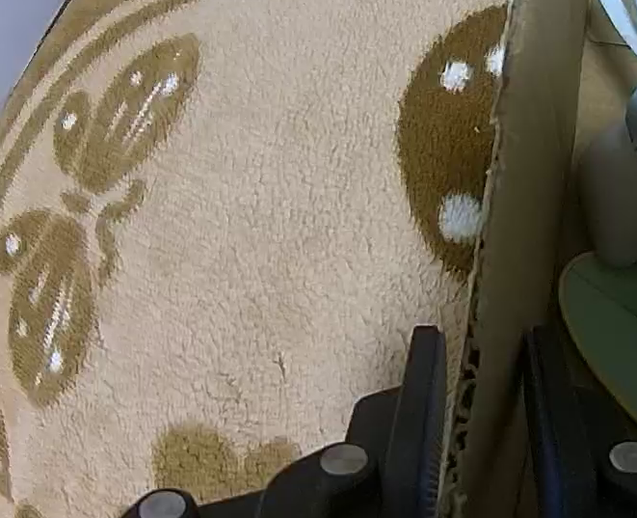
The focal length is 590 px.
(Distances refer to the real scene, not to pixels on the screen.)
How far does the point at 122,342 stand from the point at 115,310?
0.052 ft

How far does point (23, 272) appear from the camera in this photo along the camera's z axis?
0.301 metres

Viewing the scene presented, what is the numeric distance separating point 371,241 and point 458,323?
4.2 centimetres

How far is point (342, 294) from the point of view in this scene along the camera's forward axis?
0.205 metres

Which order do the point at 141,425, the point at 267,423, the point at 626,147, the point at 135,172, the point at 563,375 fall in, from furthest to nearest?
the point at 135,172, the point at 141,425, the point at 267,423, the point at 626,147, the point at 563,375

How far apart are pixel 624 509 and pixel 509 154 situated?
0.055 metres

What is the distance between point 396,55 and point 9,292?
24.5cm

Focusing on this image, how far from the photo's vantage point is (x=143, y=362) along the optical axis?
0.241m

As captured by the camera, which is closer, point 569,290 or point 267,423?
point 569,290

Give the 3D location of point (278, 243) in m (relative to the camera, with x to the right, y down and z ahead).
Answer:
(-0.015, -0.006, 0.222)

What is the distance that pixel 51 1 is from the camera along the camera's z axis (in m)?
0.991

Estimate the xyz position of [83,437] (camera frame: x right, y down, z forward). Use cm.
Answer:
(-11.1, 8.1, 24.9)

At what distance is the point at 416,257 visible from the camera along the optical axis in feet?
0.640

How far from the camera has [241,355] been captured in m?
0.218

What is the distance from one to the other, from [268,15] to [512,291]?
207mm

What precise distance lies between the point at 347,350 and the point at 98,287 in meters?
0.132

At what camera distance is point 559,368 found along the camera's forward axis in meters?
0.095

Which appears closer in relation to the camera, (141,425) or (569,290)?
(569,290)

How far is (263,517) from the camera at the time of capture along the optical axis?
72 millimetres

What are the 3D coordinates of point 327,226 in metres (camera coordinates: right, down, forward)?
(0.003, -0.012, 0.214)

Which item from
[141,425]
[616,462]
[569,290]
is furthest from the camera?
[141,425]

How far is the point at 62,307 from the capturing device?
27.7 cm

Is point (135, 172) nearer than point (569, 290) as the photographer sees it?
No
